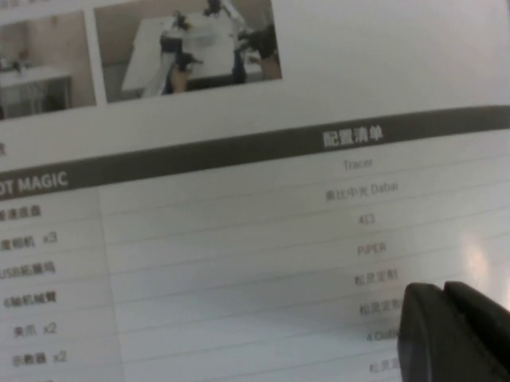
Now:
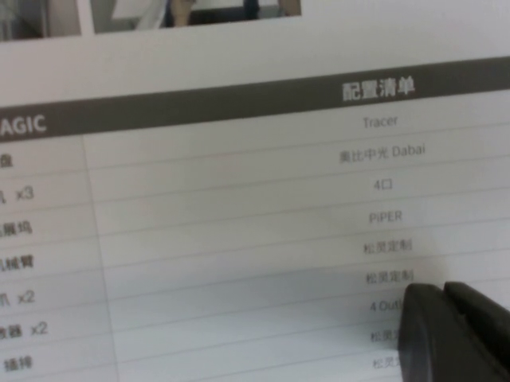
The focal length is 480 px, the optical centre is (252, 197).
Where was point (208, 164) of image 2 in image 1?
[205, 208]
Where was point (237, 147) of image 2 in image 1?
[228, 195]
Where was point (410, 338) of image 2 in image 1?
on the gripper
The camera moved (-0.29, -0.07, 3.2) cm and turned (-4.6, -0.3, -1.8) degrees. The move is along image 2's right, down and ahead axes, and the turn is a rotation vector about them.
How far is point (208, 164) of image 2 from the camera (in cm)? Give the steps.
Match in image 1: (205, 208)
Lens distortion: small
Without the rotation = (205, 208) rotated by (4.6, 0.3, 1.8) degrees = (208, 168)
Shift in y = 168 - 164 = 4 px, too small to triangulate
Depth by eye ≈ 11.8 cm
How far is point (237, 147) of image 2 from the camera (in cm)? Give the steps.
Match in image 1: (228, 195)
Lens distortion: small
Without the rotation = (228, 195) rotated by (4.6, 0.3, 1.8) degrees = (231, 156)
Shift in y = 156 - 147 = 9 px, too small to triangulate
Depth by eye ≈ 11.9 cm
